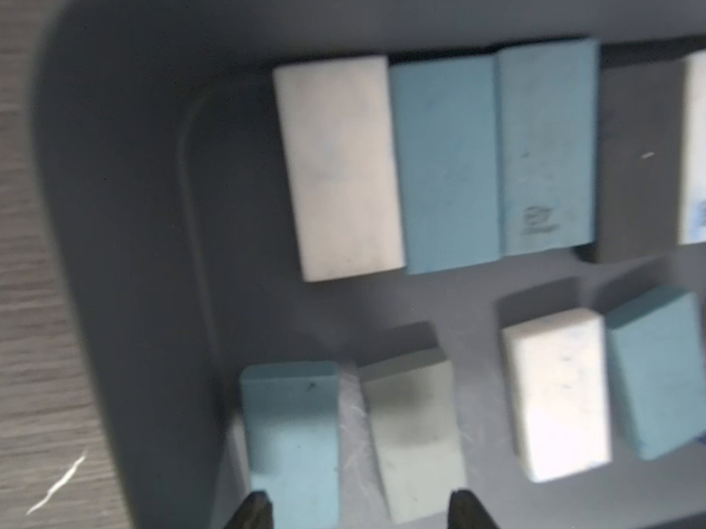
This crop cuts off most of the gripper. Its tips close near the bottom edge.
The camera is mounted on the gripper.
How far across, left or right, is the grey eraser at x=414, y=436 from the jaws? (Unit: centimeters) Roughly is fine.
right 2
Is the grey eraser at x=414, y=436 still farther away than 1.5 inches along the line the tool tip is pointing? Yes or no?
No
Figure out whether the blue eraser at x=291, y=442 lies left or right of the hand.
left
